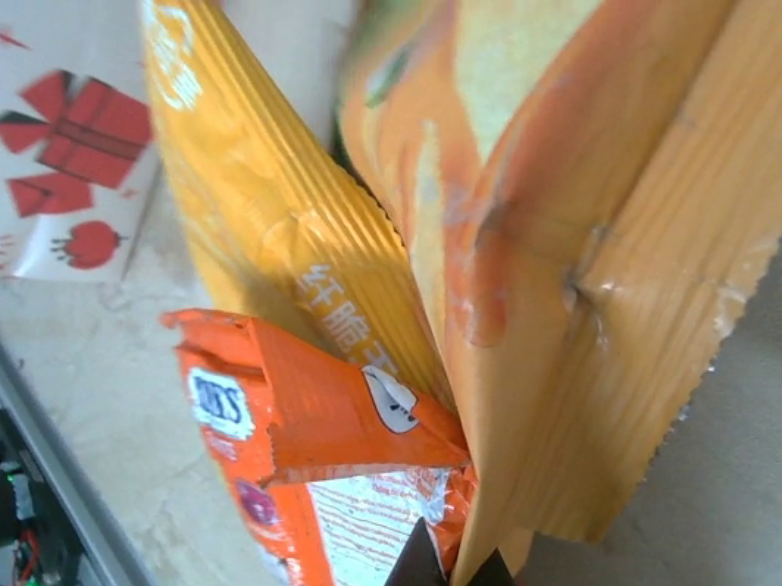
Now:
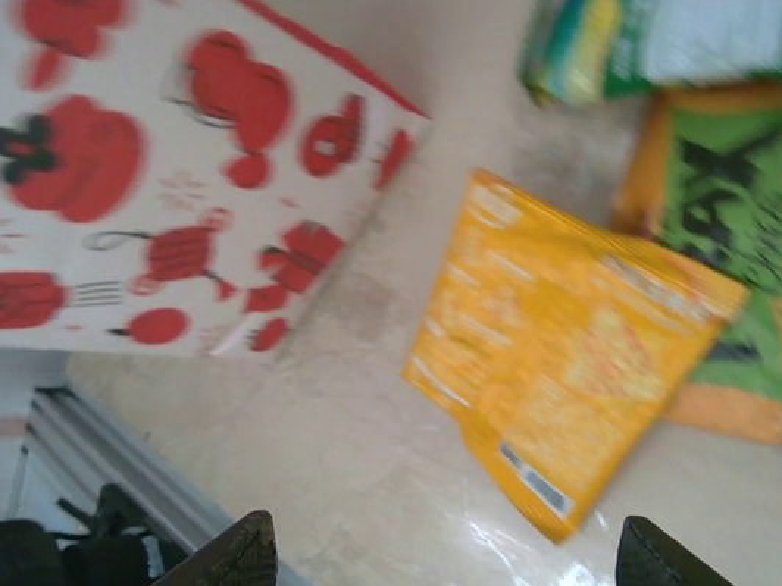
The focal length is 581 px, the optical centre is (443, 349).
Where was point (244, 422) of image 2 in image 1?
[89, 365]
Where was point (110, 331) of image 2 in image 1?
out of view
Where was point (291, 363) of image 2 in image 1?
[121, 303]
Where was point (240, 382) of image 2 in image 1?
[84, 317]
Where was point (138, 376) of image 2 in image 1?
[12, 295]
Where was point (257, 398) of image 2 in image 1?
[97, 340]
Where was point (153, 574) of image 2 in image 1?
[21, 517]
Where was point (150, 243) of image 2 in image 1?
out of view
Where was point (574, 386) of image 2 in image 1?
hidden
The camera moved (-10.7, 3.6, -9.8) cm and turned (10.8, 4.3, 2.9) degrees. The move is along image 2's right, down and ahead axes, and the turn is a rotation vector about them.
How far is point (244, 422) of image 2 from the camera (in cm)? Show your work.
In image 1: (89, 365)
Lens distortion: small
With the camera's turn undone = (89, 365) rotated by (-10.8, -4.3, -2.9) degrees = (20, 501)
Shift in x = 20 - 244 = -224 px
Pixels from centre = 20 - 443 = -423 px
Depth = (focal length × move right - pixels from centre × move ahead) / shift = (581 × (-10.7) - (-423) × (-9.8)) / (-224) = (-6216.7 - 4145.4) / (-224) = -10362.1 / (-224) = 46.3 cm
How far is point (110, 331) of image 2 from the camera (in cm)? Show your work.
In image 1: out of view, so can't triangulate
Estimated depth ≈ 31.2 cm
